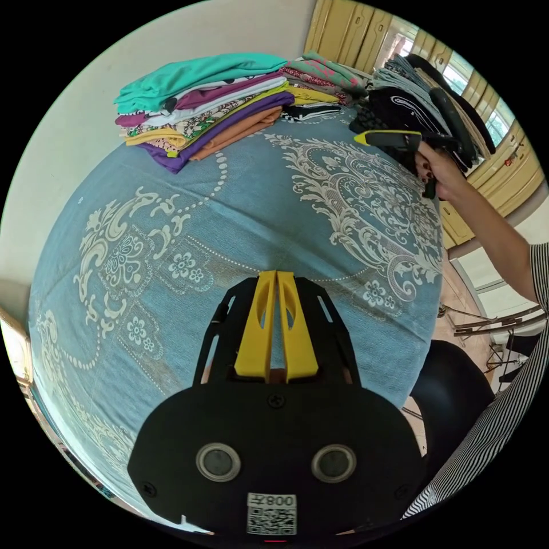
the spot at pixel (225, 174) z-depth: 10 inches
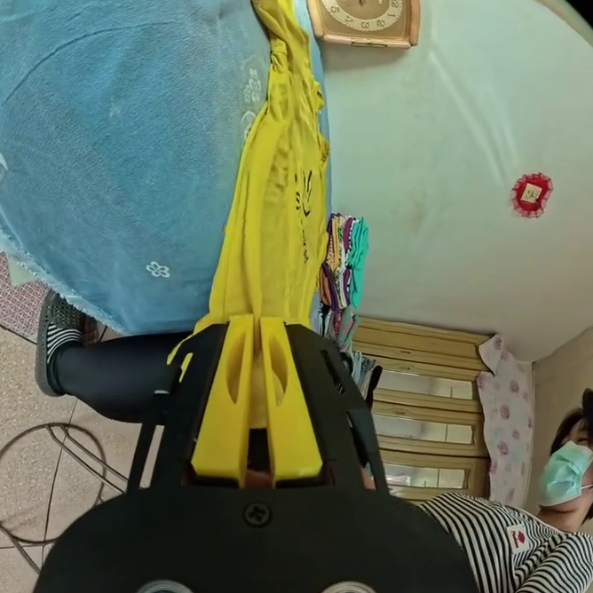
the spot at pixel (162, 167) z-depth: 6 inches
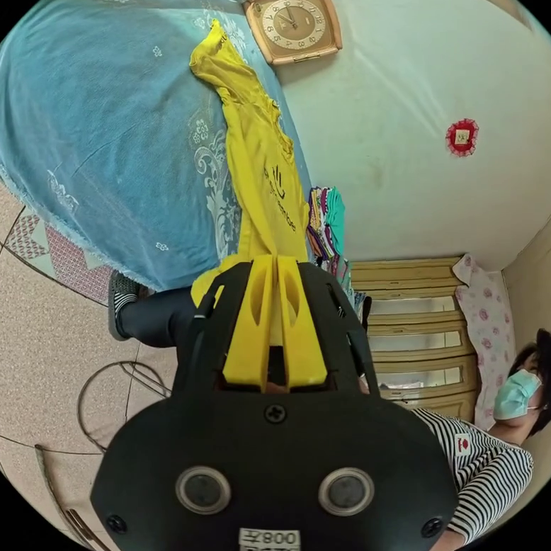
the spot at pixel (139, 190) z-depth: 9 inches
